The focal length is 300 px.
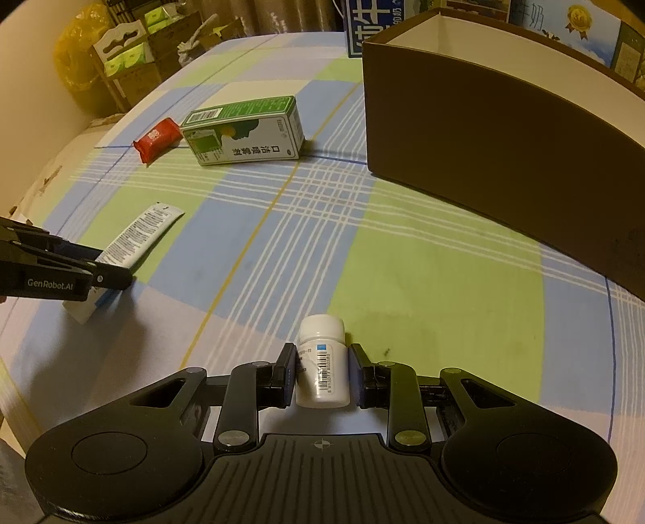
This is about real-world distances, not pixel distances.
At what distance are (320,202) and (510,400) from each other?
20.8 cm

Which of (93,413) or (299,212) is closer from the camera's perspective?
(93,413)

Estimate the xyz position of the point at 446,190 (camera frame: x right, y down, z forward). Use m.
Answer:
(0.100, -0.071, 0.219)

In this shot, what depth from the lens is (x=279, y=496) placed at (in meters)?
0.042

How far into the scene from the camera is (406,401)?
0.074m

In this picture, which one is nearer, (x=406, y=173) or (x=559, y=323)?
(x=559, y=323)

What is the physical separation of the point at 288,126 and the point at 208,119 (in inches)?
3.12

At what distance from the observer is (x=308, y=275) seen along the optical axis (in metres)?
0.208

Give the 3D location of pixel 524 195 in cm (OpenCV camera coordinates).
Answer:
(14.6, -6.1, 17.6)

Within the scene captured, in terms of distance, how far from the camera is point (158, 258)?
233 mm

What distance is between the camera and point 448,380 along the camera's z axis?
0.273 feet

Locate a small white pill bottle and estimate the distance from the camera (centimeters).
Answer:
[322, 362], 12.9 centimeters

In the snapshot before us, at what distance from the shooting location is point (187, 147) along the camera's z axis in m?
0.321

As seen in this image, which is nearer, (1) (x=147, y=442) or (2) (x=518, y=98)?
(1) (x=147, y=442)

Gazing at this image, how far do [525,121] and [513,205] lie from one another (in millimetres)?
73

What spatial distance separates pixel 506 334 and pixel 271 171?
0.242 meters

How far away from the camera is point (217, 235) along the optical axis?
0.237 metres

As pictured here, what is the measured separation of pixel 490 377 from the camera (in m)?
0.156
